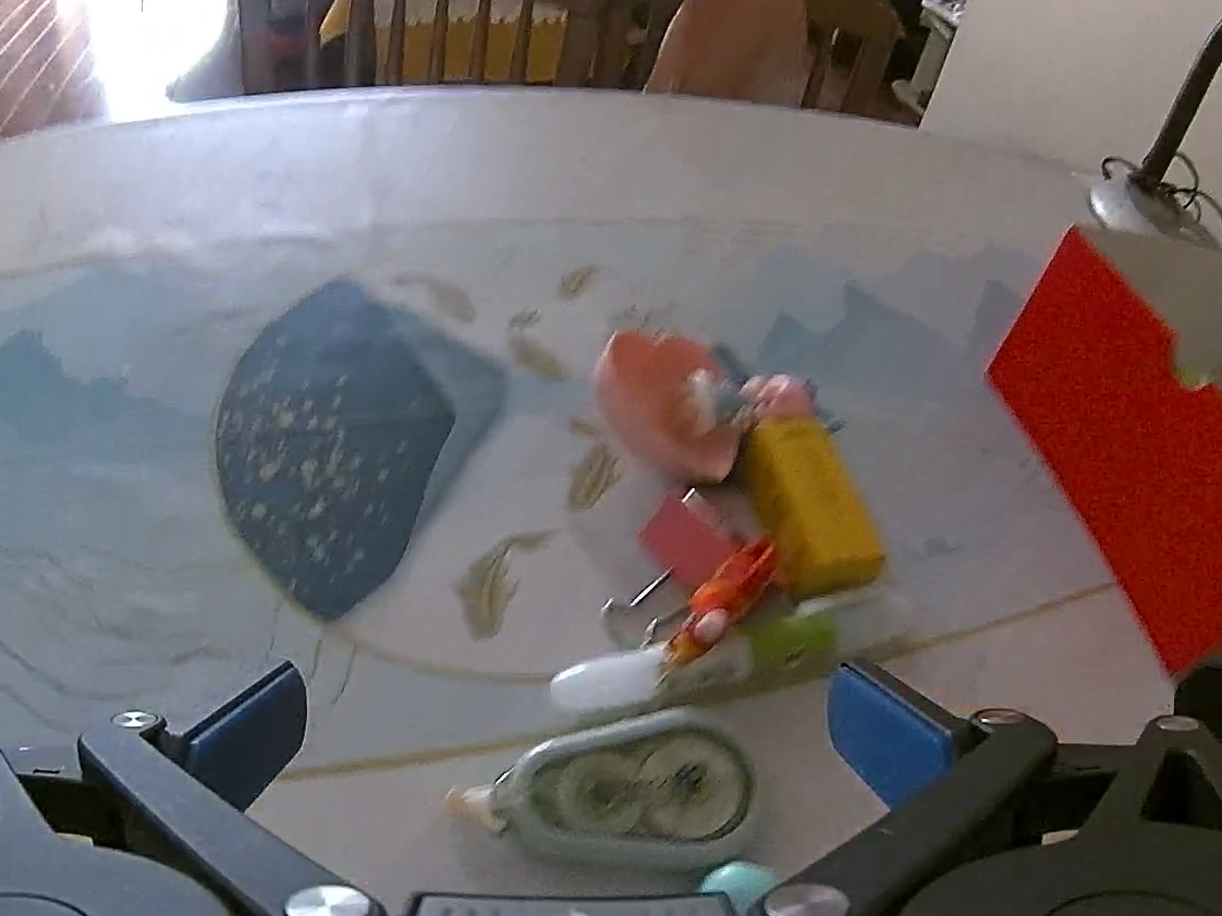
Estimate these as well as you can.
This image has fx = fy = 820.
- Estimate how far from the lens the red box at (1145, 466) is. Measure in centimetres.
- 31.7 centimetres
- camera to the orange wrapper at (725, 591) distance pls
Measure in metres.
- 0.256 metres
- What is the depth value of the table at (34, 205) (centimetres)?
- 40.7 centimetres
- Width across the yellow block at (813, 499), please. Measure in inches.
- 1.6 inches
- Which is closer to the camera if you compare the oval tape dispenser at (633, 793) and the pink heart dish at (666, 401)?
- the oval tape dispenser
